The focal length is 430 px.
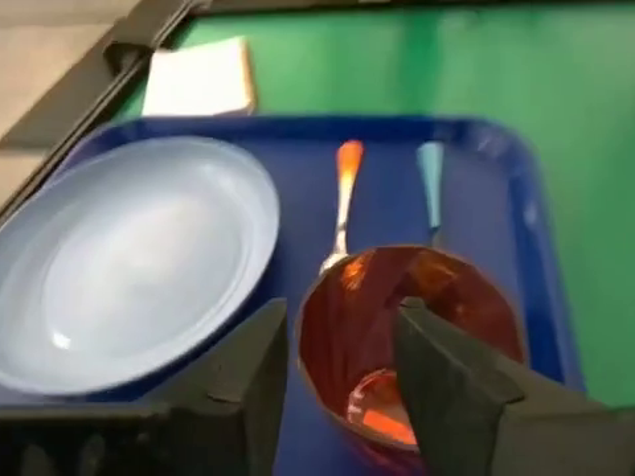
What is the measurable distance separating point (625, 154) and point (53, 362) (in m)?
0.53

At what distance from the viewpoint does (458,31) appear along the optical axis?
0.60 metres

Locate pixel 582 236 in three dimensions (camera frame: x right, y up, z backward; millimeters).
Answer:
(216, 2, -355)

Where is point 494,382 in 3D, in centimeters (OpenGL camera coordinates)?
(2.6, -2.2, -6.4)

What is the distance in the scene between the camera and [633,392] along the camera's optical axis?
0.909 ft

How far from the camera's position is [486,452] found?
6.2cm

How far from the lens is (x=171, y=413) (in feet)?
0.12

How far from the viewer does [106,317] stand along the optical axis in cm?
33.8

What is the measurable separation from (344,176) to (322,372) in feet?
0.78

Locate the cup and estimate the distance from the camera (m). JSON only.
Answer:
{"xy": [353, 328], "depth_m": 0.238}

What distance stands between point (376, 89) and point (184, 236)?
0.30 m

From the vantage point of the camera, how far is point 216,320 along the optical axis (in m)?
0.30

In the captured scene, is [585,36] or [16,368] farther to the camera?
[585,36]

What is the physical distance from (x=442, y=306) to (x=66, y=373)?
257 millimetres

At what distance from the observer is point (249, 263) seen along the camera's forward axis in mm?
346

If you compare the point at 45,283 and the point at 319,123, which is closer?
the point at 45,283

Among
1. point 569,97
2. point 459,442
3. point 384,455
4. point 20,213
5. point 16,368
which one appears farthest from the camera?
point 569,97

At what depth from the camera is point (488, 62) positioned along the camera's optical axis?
54.3 centimetres
